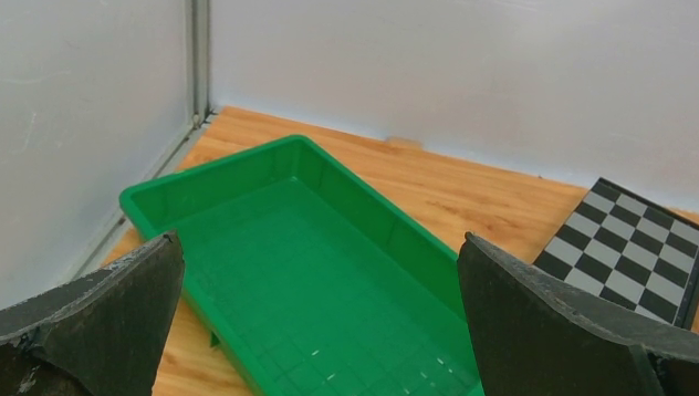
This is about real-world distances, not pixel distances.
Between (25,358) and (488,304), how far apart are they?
0.334 feet

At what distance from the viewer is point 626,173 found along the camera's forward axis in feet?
2.495

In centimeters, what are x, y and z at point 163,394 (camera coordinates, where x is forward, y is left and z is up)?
(38.9, 15.5, -16.2)

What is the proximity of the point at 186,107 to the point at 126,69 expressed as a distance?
19.4 cm

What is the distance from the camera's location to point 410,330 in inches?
19.06

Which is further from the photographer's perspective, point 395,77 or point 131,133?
point 395,77

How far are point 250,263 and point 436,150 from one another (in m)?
0.392

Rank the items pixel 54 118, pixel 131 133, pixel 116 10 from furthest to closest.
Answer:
pixel 131 133, pixel 116 10, pixel 54 118

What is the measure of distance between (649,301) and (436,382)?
10.36 inches

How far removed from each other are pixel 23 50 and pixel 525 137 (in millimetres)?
656

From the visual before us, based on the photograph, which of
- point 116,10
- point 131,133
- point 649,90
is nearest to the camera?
point 116,10

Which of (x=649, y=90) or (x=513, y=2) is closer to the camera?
(x=513, y=2)

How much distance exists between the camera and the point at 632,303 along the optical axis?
0.522m

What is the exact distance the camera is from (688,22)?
24.57 inches

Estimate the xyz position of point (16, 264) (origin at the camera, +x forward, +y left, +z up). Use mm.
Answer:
(426, 310, -62)

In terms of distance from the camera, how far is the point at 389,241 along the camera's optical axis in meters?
0.548

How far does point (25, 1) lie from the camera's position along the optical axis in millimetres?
369

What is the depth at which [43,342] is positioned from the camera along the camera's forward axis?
72 millimetres

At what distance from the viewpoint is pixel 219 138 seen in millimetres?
690

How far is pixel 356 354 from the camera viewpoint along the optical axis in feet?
1.481

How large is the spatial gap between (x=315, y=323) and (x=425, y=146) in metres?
0.402

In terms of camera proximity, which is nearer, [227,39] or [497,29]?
[497,29]

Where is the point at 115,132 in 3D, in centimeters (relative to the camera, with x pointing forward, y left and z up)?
(55.0, 27.8, 7.8)
